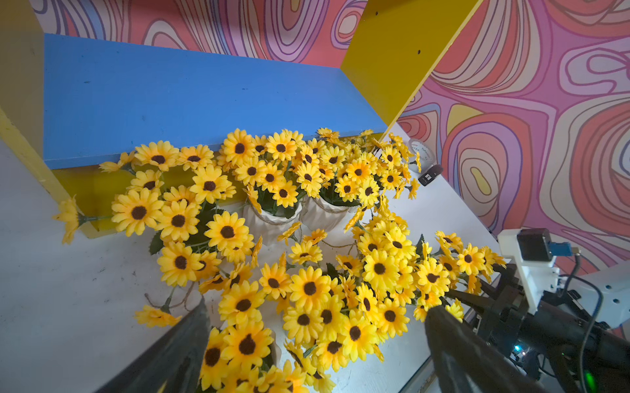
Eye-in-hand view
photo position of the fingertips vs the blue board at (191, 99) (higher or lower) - Lower.
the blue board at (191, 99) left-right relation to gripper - Left.
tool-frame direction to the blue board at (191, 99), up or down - Up.
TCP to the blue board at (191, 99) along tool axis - 25.9 cm.
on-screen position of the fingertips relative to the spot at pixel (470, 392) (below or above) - Above.
